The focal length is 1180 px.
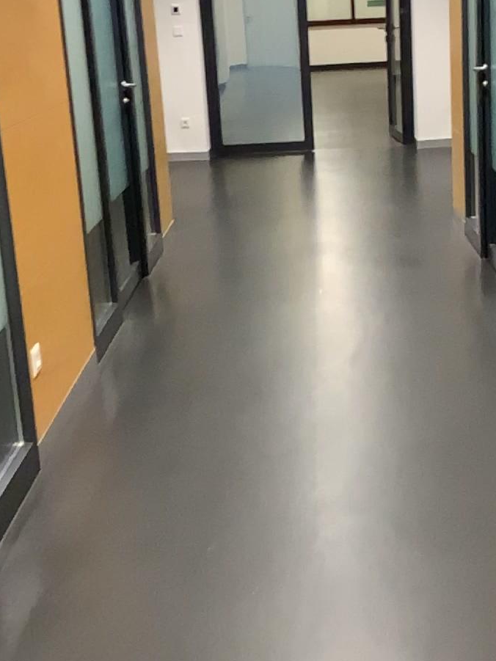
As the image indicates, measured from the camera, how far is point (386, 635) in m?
2.68

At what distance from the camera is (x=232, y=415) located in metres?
4.16

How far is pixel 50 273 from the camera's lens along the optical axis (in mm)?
4096

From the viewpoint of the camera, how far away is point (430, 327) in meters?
4.95

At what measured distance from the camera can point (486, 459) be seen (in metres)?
3.61

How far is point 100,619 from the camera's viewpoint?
9.44 feet

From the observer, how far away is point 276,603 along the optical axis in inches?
113

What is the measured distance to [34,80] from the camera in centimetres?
400

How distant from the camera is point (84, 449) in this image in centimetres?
398
